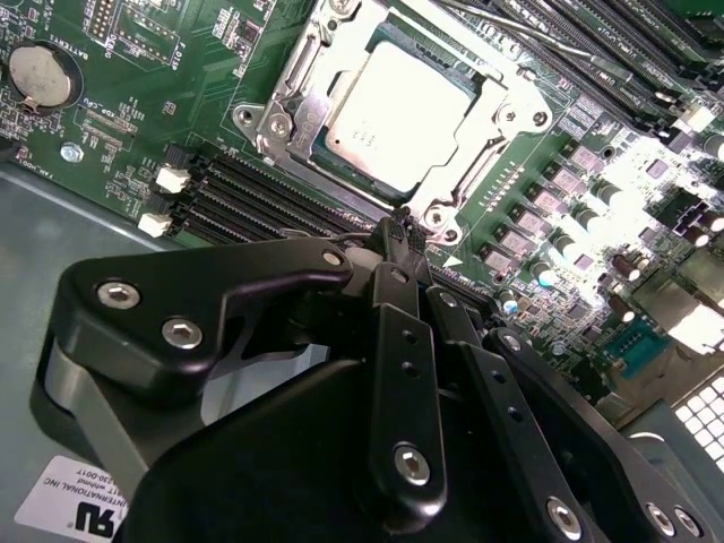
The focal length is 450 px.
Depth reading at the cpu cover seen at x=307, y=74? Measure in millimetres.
Roughly 153 mm from the viewpoint.
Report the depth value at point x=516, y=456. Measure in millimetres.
Somewhere near 74 mm.
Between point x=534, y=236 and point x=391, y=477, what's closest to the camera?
Pretty sure it's point x=391, y=477.
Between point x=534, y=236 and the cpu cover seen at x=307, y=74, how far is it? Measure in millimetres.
Best guess: 113 mm.
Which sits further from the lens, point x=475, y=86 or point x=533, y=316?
Farther: point x=533, y=316
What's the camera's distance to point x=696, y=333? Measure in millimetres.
Maybe 179 mm.
